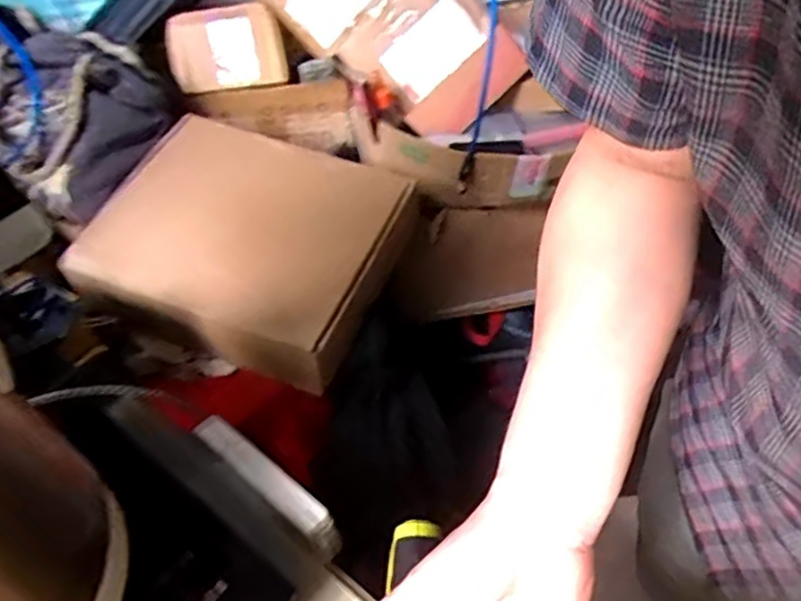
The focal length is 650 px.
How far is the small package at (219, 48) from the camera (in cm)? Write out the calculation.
Opposite edges: (167, 58), (282, 38)
Physical size ≈ 15.9 cm
Size in the image = √((282 - 167)² + (58 - 38)²) = 117 px
Depth = focal length × physical size / size in the image = 650 × 15.9 / 117 = 88.3 cm
